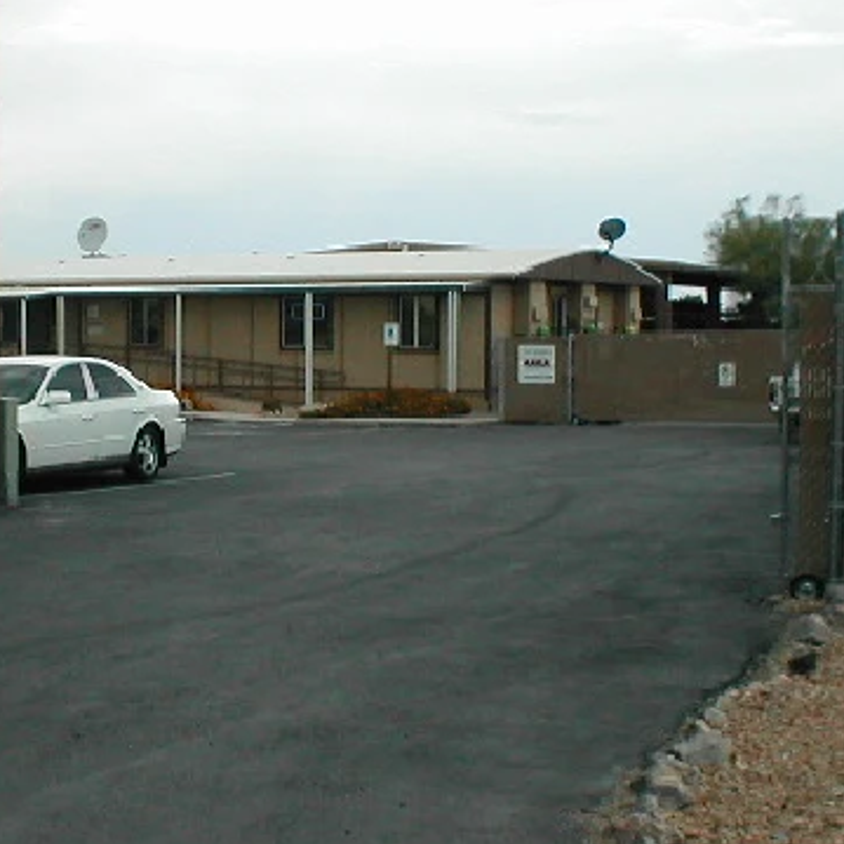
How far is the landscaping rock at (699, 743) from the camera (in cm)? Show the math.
Edge pixels: (674, 748), (731, 748)
Actual span ≈ 24.5 cm
Span in pixels = 731 − 674 = 57 px
Focal length ≈ 1740 px
Depth = focal length × actual span / span in pixels = 1740 × 24.5 / 57 = 747.9 cm
